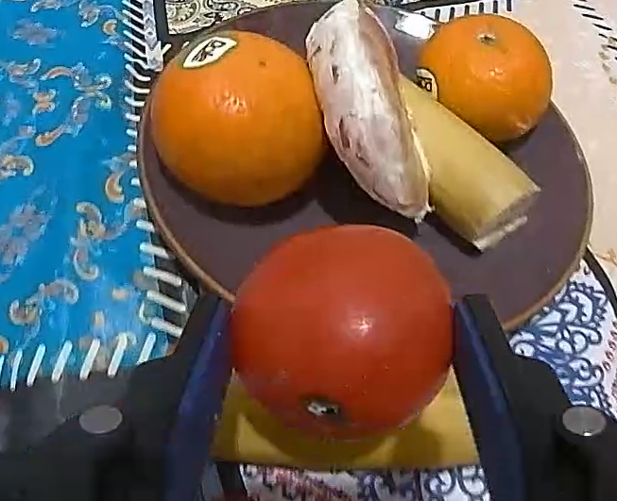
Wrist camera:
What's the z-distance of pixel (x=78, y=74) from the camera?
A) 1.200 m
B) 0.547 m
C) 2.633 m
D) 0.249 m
D
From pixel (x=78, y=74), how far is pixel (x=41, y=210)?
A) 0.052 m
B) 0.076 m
B
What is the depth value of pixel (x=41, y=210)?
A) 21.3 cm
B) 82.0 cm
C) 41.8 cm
A
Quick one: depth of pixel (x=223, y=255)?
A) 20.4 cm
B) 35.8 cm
A
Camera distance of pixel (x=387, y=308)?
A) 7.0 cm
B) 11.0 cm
B
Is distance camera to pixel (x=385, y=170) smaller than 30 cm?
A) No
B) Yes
B
